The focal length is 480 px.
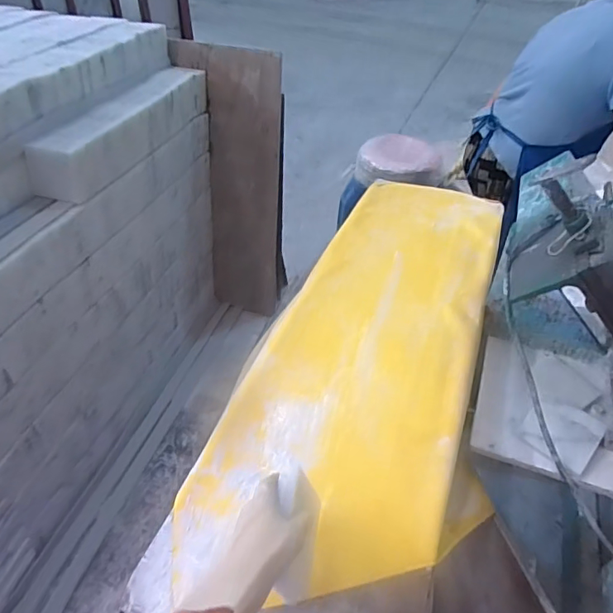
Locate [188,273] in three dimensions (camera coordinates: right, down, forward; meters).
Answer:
(-0.360, -0.101, 1.467)

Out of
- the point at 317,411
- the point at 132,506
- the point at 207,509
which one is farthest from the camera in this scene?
the point at 132,506

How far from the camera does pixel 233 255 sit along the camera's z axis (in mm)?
1594

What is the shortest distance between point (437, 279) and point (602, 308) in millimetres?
367

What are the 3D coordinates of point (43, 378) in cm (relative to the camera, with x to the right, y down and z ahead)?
(-51.9, 14.2, 95.3)

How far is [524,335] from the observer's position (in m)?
0.860

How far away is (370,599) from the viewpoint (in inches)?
20.37

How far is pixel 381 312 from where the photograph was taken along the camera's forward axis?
0.859m

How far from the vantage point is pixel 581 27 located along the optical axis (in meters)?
1.221

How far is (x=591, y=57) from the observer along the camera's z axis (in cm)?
119.5

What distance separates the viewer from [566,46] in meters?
1.252

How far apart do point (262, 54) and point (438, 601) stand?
4.462 feet

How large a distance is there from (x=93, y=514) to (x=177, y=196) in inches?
32.34

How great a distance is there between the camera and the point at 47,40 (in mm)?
1145

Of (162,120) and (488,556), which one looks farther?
(162,120)

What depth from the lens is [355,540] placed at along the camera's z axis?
553mm

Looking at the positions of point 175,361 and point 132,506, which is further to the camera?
point 175,361

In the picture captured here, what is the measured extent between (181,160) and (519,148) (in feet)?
3.042

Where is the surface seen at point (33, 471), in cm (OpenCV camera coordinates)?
(-55.0, 33.2, 97.3)

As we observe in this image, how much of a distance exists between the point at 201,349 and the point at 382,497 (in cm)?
105.5

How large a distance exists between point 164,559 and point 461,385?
461 mm

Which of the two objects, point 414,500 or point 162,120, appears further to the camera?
point 162,120

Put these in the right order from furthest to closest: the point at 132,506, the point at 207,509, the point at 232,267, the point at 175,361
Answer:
1. the point at 232,267
2. the point at 175,361
3. the point at 132,506
4. the point at 207,509
